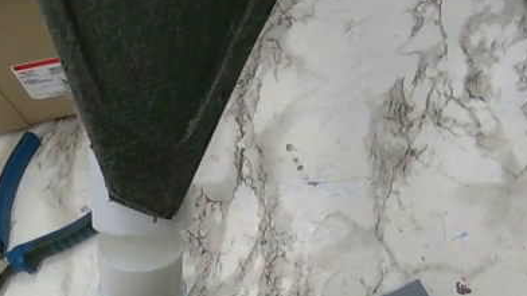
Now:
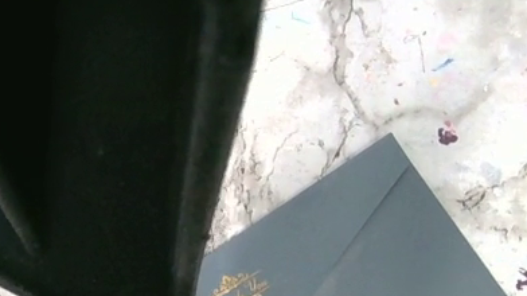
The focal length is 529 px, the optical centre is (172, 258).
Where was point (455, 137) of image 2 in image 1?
[469, 290]
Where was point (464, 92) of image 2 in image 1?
[476, 257]
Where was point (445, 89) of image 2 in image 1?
[461, 254]
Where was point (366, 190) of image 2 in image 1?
out of view
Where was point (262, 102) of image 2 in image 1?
[318, 245]
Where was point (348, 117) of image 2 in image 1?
[385, 265]
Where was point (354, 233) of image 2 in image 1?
out of view
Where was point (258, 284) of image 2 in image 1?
out of view
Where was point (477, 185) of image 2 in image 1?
out of view
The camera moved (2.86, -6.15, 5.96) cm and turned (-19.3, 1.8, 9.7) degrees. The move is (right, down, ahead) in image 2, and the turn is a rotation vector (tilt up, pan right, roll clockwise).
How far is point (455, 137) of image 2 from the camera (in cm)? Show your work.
Match in image 1: (469, 290)
Lens distortion: small
With the camera's turn undone = (469, 290) rotated by (19.3, -1.8, -9.7) degrees = (448, 57)
Shift in y = 57 - 137 = -80 px
Pixels from centre = 57 - 258 = -201 px
Depth = (focal length * move down - pixels from centre * move ahead) / shift = (529 * (-6.15) - (-201) * 5.96) / (-80) = (-3253.35 - (-1197.96)) / (-80) = -2055.39 / (-80) = 25.7 cm
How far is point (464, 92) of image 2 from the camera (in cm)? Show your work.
Match in image 1: (476, 257)
Lens distortion: small
With the camera's turn undone = (476, 257) rotated by (19.3, -1.8, -9.7) degrees = (456, 19)
Shift in y = 19 - 92 = -73 px
Pixels from centre = 19 - 258 = -239 px
Depth = (focal length * move down - pixels from centre * move ahead) / shift = (529 * (-6.15) - (-239) * 5.96) / (-73) = (-3253.35 - (-1424.44)) / (-73) = -1828.91 / (-73) = 25.1 cm
